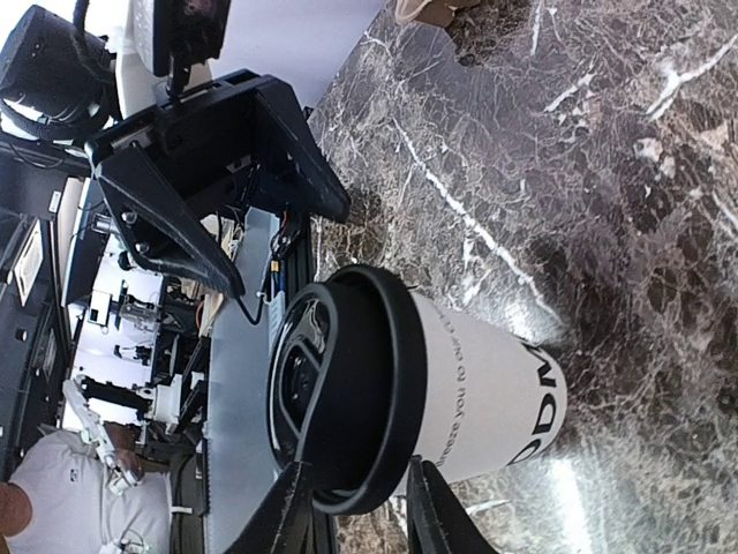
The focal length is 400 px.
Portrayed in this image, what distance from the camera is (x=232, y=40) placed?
548 mm

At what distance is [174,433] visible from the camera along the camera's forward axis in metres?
0.990

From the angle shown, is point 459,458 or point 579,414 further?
point 579,414

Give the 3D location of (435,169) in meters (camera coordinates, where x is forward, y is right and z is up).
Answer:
(0.300, 0.061, 0.086)

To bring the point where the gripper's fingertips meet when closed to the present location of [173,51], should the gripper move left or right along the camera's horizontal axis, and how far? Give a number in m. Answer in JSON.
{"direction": "left", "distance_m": 0.072}

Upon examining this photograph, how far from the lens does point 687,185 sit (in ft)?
0.428

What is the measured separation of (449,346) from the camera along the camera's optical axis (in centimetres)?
12.2

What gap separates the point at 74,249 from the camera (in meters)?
0.798

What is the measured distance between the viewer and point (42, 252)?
425.9 cm

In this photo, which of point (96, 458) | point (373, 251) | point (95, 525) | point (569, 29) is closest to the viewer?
point (569, 29)

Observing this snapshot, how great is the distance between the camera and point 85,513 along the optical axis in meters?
0.708

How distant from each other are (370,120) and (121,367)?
3.714 m

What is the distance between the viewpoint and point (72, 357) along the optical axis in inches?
112.78

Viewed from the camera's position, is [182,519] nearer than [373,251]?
No

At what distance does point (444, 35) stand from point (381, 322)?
34.0 centimetres

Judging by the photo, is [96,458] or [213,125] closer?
[213,125]

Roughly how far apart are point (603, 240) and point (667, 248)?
0.035 meters

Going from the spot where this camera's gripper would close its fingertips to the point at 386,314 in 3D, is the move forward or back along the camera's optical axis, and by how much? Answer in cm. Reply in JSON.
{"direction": "forward", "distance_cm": 2.4}

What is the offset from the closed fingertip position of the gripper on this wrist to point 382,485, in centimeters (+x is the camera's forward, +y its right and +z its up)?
(1.2, 0.7, -0.9)

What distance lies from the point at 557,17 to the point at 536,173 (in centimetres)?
12.5

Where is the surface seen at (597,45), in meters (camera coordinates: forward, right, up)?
(0.181, 0.145, 0.141)

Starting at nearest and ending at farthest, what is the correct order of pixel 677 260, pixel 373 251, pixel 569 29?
pixel 677 260
pixel 569 29
pixel 373 251

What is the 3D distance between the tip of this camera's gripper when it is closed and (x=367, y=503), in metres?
0.022

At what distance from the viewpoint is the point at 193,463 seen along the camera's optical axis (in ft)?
2.887

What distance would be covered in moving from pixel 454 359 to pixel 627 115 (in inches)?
6.34

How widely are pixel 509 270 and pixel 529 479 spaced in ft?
0.379

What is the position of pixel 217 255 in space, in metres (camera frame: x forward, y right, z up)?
(0.150, -0.056, 0.009)
